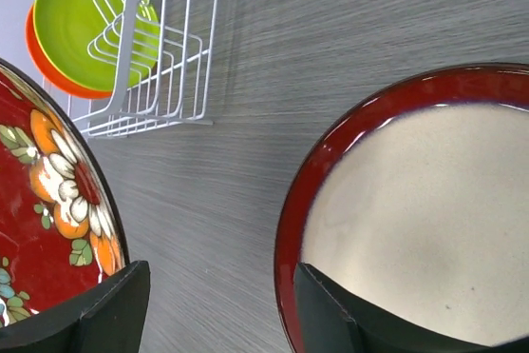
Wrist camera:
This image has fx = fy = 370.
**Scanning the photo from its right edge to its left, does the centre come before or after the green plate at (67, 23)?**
before

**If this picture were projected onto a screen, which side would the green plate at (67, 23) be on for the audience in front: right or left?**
left

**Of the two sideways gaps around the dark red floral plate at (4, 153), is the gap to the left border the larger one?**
no

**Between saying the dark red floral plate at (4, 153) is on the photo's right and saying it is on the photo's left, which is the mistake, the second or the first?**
the first

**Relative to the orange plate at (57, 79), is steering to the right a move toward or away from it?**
away from

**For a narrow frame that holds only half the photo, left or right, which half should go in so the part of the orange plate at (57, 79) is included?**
left

